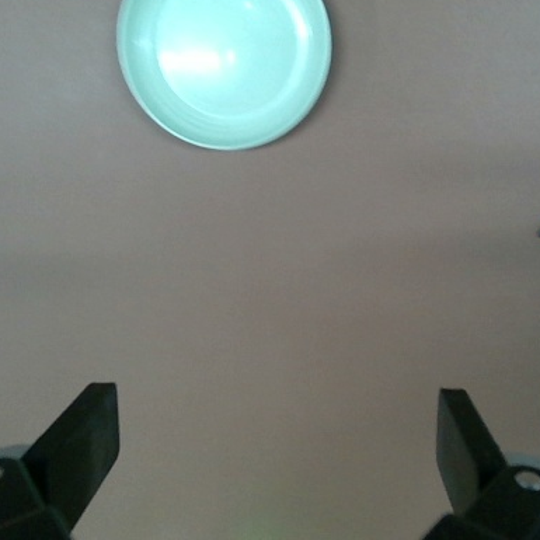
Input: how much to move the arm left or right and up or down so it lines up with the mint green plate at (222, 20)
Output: left 7.8 centimeters, then up 21.3 centimeters
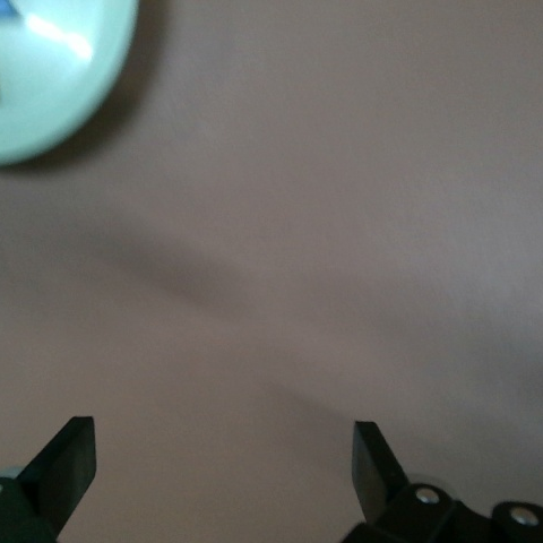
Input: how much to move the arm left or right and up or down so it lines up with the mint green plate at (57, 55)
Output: left 10.6 centimeters, then up 18.4 centimeters
